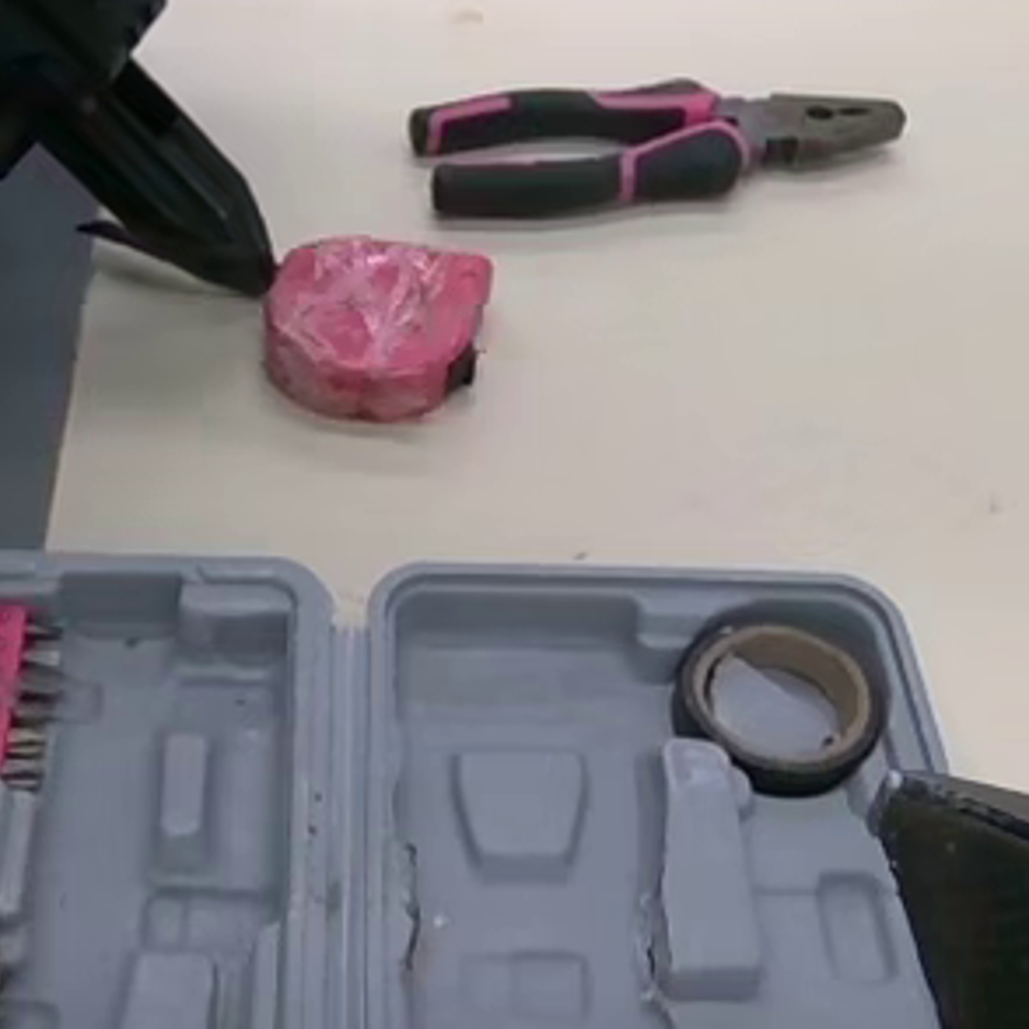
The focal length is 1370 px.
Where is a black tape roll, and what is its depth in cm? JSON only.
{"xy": [771, 642], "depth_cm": 30.4}
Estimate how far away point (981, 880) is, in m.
0.088
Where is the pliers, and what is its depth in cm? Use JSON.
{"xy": [691, 138], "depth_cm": 41.1}
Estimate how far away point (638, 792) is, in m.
0.291
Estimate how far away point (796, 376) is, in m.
0.369
